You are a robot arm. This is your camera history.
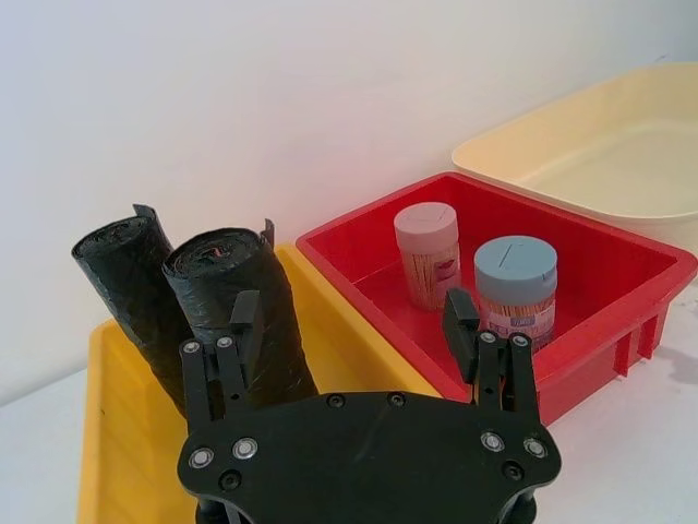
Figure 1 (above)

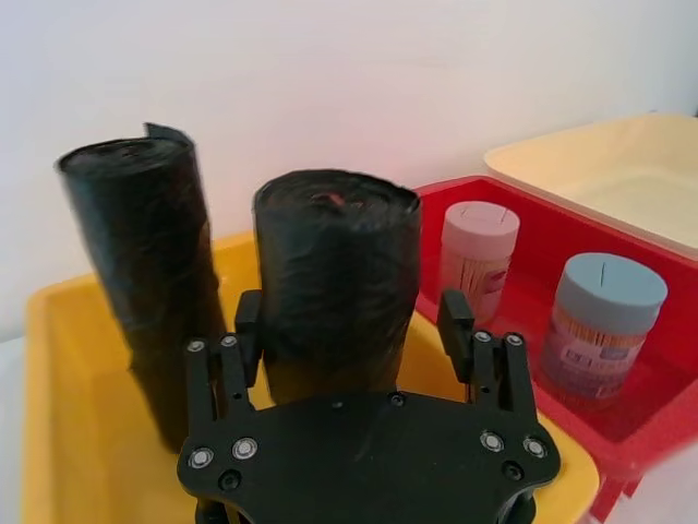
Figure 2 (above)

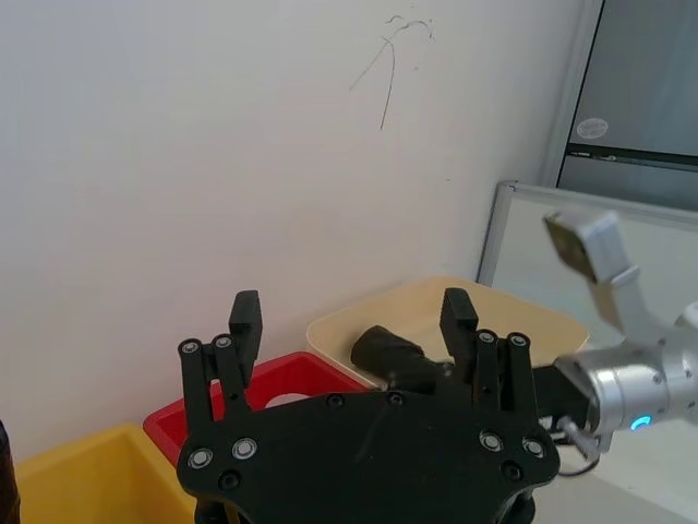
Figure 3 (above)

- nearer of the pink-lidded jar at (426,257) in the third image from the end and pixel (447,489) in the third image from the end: Pixel (447,489) in the third image from the end
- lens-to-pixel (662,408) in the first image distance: 251mm
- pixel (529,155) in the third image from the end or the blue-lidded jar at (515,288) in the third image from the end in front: The blue-lidded jar at (515,288) in the third image from the end
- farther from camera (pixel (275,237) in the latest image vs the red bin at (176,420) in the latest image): Pixel (275,237) in the latest image
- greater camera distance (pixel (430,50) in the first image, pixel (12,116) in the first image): Pixel (430,50) in the first image
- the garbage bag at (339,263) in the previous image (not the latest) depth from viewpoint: 111mm
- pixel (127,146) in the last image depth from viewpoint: 346mm
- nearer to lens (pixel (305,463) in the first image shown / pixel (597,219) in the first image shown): Pixel (305,463) in the first image shown
